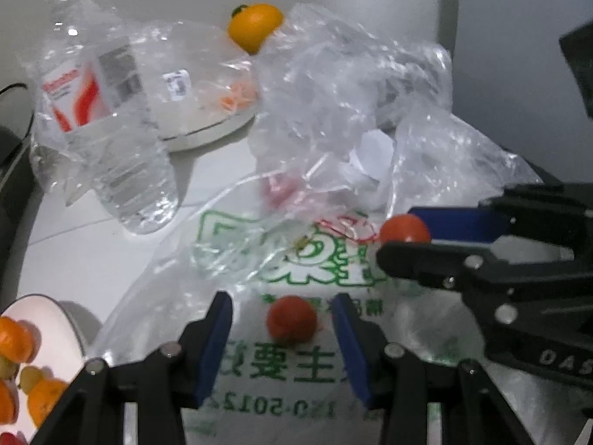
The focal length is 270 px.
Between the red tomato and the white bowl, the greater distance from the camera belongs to the white bowl.
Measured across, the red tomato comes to 27 mm.
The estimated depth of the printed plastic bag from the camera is 133 mm.
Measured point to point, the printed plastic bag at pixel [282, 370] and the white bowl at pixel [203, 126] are 227 mm apart.
